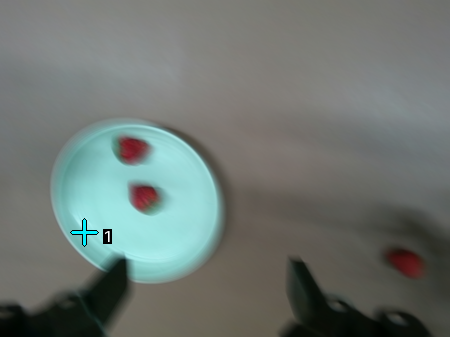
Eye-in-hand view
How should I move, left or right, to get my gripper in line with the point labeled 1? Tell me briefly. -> Left, judging by the image.
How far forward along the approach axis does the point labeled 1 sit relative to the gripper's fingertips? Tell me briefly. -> Close to 17.7 cm.
